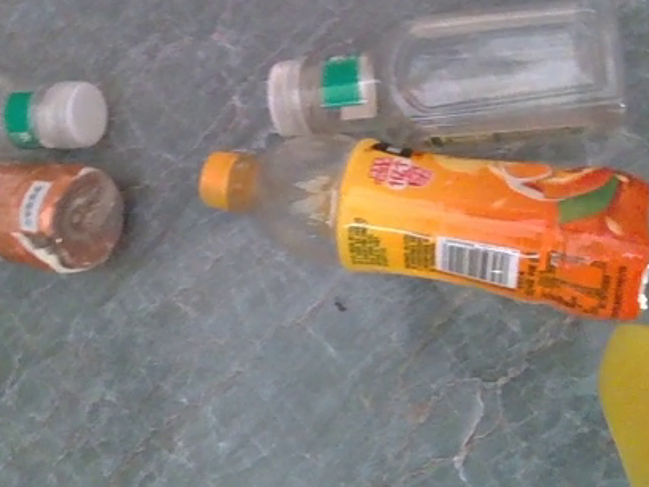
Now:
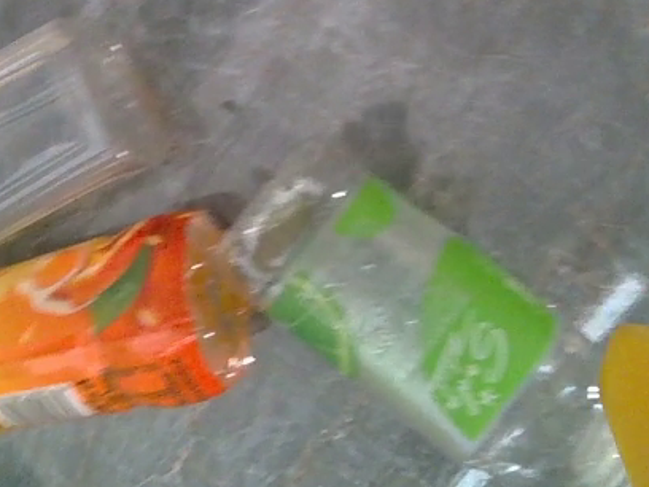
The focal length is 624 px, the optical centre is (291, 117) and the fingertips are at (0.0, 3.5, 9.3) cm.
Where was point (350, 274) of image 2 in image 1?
out of view
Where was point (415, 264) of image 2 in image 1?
out of view
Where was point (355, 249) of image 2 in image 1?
out of view
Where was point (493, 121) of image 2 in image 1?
out of view
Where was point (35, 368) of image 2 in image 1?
[500, 228]
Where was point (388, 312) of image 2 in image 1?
out of view
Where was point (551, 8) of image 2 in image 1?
out of view
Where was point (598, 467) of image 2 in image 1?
out of view
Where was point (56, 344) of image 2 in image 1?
[524, 217]
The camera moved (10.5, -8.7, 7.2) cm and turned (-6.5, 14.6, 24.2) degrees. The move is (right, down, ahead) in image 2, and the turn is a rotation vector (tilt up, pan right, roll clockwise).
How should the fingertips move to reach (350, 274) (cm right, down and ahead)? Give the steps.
In image 1: out of view, so can't triangulate
Estimated depth ≈ 18.5 cm
Right of the camera = (x − centre x) × depth ÷ focal length = (350 − 291) × 18.5 ÷ 624 = 1.7 cm
Down from the camera = (y − centre y) × depth ÷ focal length = (274 − 117) × 18.5 ÷ 624 = 4.7 cm
Offset = (right, down, depth) − fingertips = (1.7, 4.7, 18.5) − (0.0, 3.5, 9.3) = (1.7, 1.2, 9.2) cm
Is that point where the fingertips would close? no
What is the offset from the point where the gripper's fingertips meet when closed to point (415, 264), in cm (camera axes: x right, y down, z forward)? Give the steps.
In image 1: out of view, so can't triangulate
Estimated depth ≈ 18.4 cm
Right of the camera = (x − centre x) × depth ÷ focal length = (415 − 291) × 18.4 ÷ 624 = 3.7 cm
Down from the camera = (y − centre y) × depth ÷ focal length = (264 − 117) × 18.4 ÷ 624 = 4.3 cm
Offset = (right, down, depth) − fingertips = (3.7, 4.3, 18.4) − (0.0, 3.5, 9.3) = (3.7, 0.8, 9.1) cm
Is that point where the fingertips would close? no
